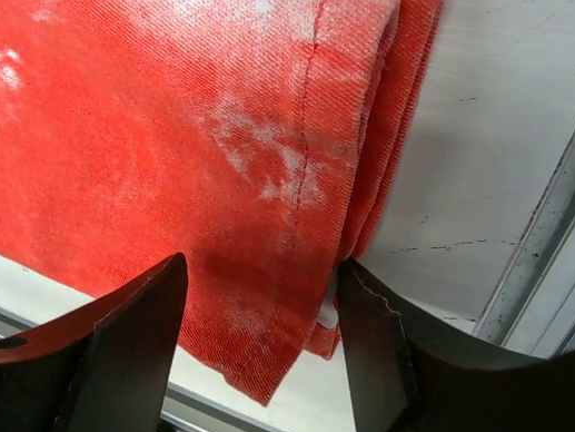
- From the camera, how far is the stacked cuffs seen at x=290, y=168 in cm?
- 11.7 centimeters
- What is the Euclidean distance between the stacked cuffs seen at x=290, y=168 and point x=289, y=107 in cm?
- 2.0 centimeters
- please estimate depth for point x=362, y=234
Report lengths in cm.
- 13.6 centimeters
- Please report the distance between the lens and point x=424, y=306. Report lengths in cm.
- 14.8 centimeters
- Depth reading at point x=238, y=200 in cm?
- 13.3 centimeters
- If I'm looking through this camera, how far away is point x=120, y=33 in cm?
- 11.3 centimeters
